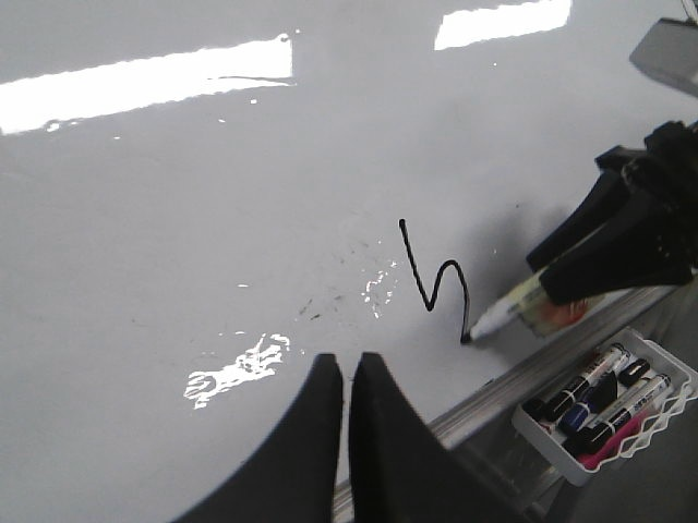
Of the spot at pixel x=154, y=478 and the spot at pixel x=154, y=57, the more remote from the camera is the spot at pixel x=154, y=57.
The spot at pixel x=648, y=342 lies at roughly 62.0 centimetres from the camera.
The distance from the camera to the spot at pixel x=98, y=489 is 22.3 centimetres.
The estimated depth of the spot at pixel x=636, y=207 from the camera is 28.6 centimetres.
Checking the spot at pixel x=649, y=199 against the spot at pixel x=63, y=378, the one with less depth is the spot at pixel x=63, y=378.
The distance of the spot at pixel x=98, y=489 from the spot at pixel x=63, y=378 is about 4.8 centimetres.
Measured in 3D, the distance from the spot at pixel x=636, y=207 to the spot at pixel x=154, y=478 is 26.9 centimetres.
